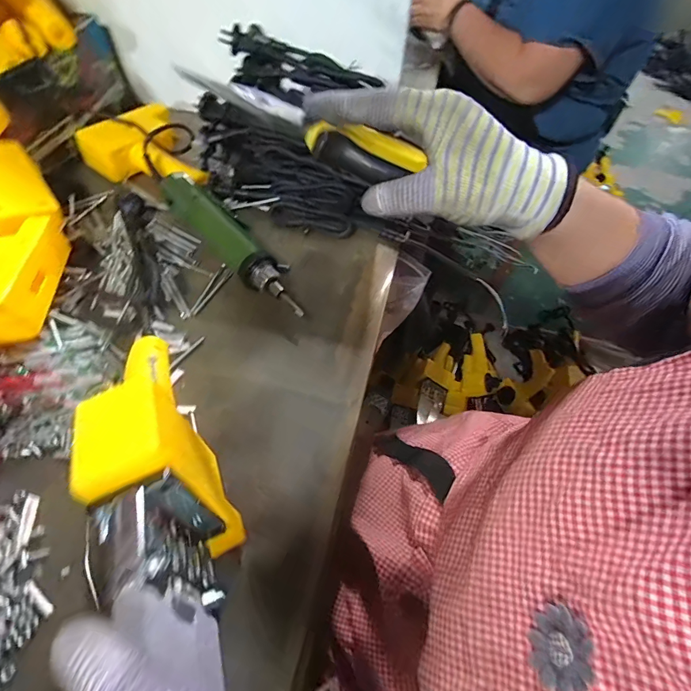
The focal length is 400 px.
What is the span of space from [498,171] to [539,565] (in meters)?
0.23

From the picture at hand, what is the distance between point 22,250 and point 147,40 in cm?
39.3

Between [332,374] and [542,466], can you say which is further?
[332,374]

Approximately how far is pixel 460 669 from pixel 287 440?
0.618 feet

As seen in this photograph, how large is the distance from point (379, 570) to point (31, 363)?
345 millimetres

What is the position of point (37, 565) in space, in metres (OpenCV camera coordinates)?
(-0.209, 0.149, 0.273)

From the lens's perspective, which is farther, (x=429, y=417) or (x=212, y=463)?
(x=429, y=417)

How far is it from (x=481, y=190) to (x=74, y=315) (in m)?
0.37

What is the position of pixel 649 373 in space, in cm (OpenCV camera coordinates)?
(16.9, 1.6, 22.4)

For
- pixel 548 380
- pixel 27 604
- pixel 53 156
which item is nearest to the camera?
pixel 27 604

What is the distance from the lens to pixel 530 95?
32.22 inches

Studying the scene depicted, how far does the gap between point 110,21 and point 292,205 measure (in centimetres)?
36.5

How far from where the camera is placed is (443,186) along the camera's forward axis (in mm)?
251

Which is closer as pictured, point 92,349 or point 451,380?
point 92,349

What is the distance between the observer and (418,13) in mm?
851

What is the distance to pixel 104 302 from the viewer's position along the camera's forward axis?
404 millimetres

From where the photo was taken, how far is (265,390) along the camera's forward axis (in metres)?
0.36

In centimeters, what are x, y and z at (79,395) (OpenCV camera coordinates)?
(-22.4, 4.3, 33.8)

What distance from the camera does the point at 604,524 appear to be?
197mm

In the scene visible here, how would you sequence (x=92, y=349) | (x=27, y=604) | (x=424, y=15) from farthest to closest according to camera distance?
(x=424, y=15), (x=92, y=349), (x=27, y=604)

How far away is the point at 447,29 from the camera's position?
2.644ft

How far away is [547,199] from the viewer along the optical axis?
0.26 meters

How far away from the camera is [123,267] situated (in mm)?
428
